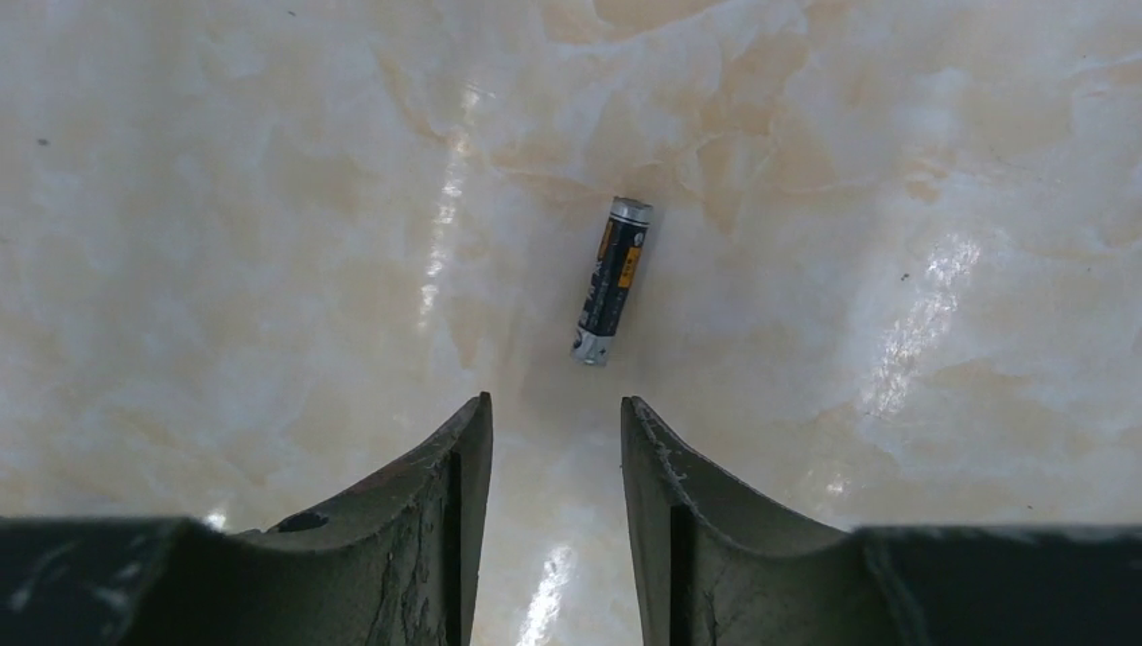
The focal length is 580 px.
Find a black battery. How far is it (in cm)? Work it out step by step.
Pixel: (612, 281)
Opposite edges: (588, 364), (635, 199)
Size in pixels = √((635 − 588)² + (364 − 199)²) = 172 px
Real size ≈ 4.4 cm
Distance = focal length × real size ÷ size in pixels = 580 × 4.4 ÷ 172 = 14.8 cm
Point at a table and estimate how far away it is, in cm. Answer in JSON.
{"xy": [244, 202], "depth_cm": 16.6}
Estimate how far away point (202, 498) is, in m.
0.200
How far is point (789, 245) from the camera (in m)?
0.139
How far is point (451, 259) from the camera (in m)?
0.157
